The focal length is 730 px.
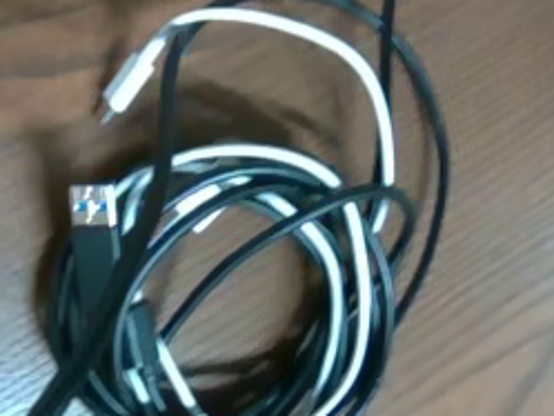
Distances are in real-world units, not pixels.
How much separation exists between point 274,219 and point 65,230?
7.8 centimetres

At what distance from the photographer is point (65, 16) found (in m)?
0.226

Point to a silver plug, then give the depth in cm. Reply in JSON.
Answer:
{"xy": [96, 210], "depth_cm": 21.1}

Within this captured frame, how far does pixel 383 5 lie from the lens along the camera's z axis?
29.3 centimetres

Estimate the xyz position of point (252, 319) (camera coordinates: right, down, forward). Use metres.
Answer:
(-0.010, 0.041, 0.265)

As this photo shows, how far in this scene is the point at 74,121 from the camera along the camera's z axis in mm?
227

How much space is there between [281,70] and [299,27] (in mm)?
23

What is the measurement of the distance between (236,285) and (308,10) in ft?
0.339

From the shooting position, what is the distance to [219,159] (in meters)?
0.233

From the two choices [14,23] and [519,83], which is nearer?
[14,23]

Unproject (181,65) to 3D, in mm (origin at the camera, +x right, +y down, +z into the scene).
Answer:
(-33, -48, 248)

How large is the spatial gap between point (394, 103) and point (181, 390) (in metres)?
0.142

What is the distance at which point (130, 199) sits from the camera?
0.218 meters

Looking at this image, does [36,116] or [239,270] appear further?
[239,270]

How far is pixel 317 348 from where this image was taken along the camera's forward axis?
0.264 meters

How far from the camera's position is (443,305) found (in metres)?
0.316

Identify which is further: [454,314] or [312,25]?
[454,314]

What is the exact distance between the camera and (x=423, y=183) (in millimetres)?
307

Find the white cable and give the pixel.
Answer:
[261,23]
